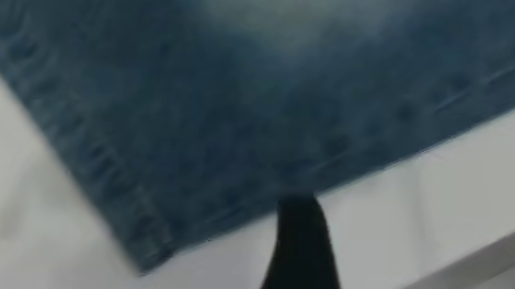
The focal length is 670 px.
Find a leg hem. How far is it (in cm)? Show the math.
Position in the image: (56, 115)
Edge pixels: (25, 107), (63, 82)
Size in pixels = √((63 − 25)² + (107 − 82)²) = 45 px
True size ≈ 2.0 cm
Distance = focal length × true size ÷ size in pixels = 670 × 2.0 ÷ 45 = 29.8 cm
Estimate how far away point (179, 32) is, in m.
0.296
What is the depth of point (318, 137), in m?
0.304
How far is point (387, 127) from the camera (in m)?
0.306
